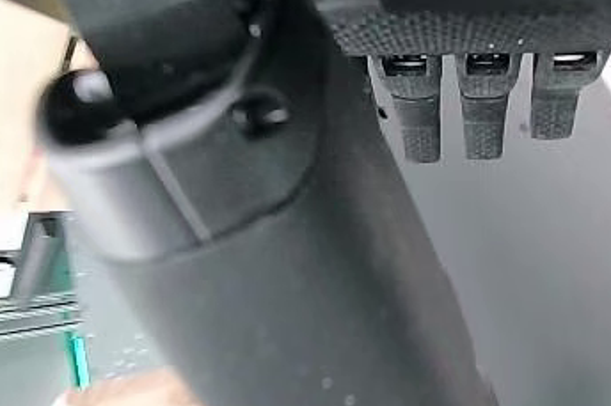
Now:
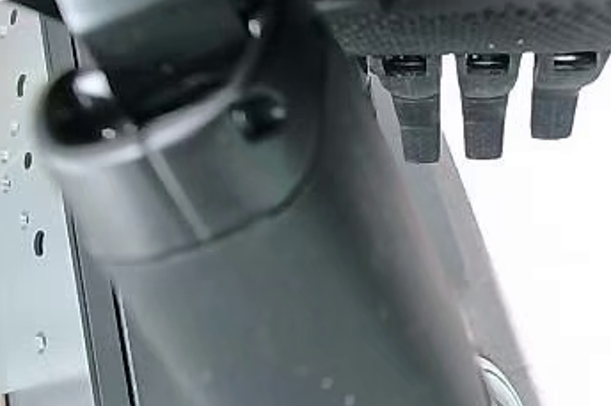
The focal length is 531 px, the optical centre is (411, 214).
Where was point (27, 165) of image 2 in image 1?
hidden
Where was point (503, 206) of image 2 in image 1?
out of view
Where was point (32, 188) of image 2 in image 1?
hidden
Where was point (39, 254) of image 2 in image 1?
hidden
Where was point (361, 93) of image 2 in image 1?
on the gripper
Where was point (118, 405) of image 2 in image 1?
hidden
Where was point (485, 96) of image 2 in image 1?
on the gripper
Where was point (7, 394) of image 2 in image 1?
hidden
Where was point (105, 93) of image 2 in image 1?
on the gripper
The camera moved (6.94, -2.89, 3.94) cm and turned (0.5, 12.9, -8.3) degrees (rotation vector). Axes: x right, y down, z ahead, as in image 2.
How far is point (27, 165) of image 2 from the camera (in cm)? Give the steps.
Same point in image 1: hidden, so can't triangulate
Depth by eye ≈ 30.4 cm
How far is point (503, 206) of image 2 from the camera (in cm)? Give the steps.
Same point in image 1: out of view, so can't triangulate
Depth by eye ≈ 59.9 cm
